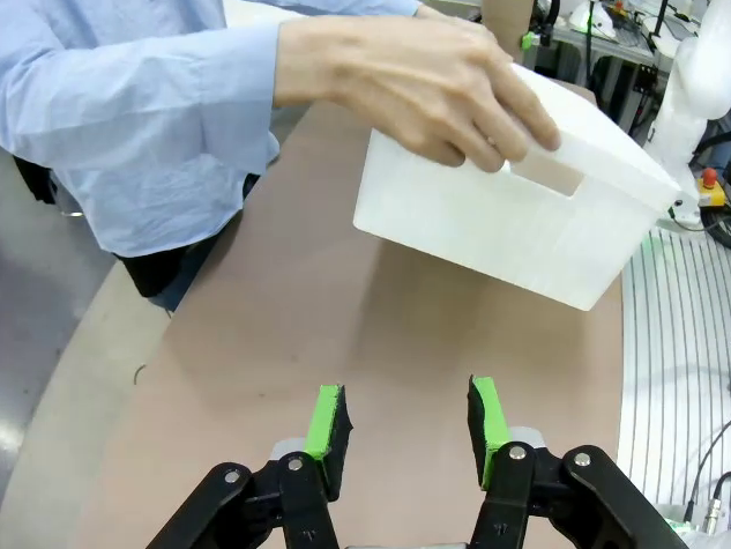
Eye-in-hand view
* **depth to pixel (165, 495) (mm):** 401
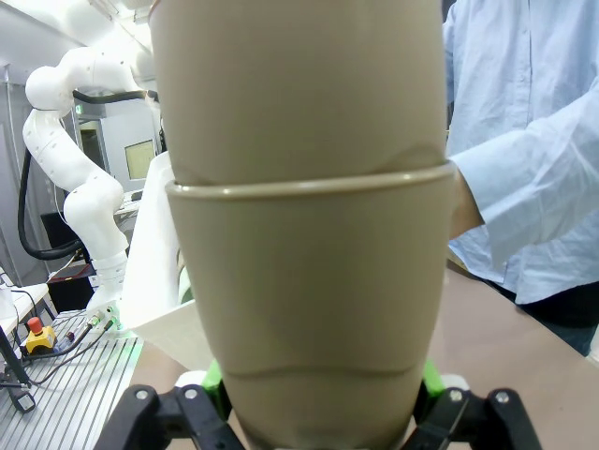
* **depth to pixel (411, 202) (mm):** 60
